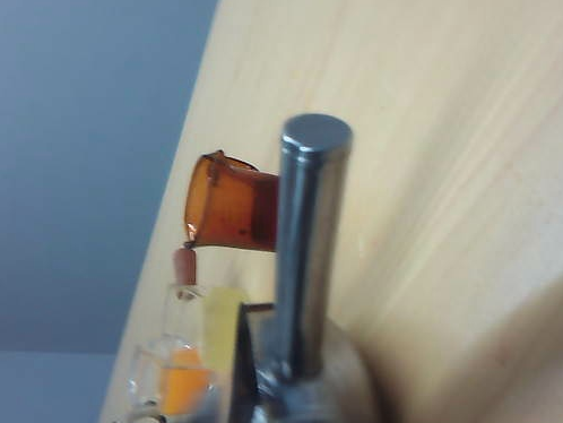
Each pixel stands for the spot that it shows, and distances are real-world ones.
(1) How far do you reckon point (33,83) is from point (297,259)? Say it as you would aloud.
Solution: One hundred eighty-one centimetres
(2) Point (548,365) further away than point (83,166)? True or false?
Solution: False
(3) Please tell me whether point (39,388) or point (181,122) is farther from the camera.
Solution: Point (39,388)
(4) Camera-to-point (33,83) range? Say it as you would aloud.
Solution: One hundred seventy-two centimetres
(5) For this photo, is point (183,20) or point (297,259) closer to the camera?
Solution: Point (297,259)
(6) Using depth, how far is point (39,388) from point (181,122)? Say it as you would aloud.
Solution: One hundred thirty-nine centimetres
